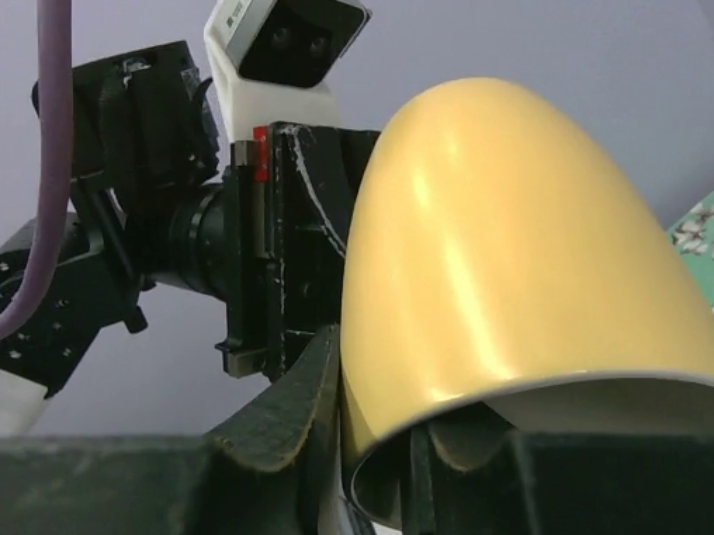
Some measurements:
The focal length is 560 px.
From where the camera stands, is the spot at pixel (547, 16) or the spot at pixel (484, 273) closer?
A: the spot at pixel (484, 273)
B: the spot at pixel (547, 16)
A
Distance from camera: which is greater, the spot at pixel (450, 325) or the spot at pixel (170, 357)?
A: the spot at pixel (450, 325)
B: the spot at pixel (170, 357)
B
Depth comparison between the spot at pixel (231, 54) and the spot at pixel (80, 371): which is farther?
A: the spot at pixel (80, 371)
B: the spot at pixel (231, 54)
A
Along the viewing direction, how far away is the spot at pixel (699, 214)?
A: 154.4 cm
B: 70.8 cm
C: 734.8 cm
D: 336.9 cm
B
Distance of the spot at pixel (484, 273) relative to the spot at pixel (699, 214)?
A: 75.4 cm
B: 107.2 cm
A
